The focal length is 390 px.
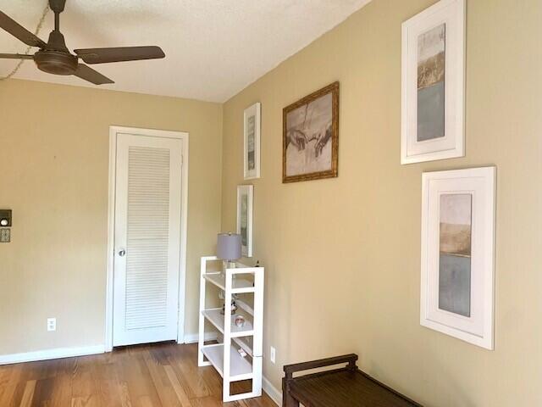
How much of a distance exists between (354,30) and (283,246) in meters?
1.51

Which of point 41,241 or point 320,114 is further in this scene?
point 41,241

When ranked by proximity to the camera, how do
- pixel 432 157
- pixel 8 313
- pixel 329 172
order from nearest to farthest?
pixel 432 157 → pixel 329 172 → pixel 8 313

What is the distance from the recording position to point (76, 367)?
136 inches

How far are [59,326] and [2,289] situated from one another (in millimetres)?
592

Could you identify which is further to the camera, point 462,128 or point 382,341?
point 382,341

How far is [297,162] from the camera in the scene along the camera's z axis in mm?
2691

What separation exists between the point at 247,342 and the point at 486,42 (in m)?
2.80

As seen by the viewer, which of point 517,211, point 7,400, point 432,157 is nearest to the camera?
point 517,211

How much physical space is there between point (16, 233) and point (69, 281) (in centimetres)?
63

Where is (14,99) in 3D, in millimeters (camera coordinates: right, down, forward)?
(-2297, -930, 3529)

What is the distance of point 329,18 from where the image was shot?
226 cm

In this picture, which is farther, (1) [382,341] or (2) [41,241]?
(2) [41,241]

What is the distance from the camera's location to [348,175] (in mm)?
2186

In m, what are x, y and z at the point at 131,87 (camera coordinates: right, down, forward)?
(-1.34, -1.11, 3.79)

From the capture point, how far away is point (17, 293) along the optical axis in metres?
3.54

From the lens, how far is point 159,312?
4074 mm

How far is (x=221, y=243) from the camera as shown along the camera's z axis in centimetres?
317

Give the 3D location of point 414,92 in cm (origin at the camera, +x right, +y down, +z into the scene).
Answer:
(63, -48, 172)

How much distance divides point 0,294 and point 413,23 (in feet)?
12.6

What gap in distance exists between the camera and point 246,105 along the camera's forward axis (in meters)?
3.69

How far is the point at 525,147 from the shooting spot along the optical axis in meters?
1.29

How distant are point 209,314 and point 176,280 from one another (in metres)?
0.85
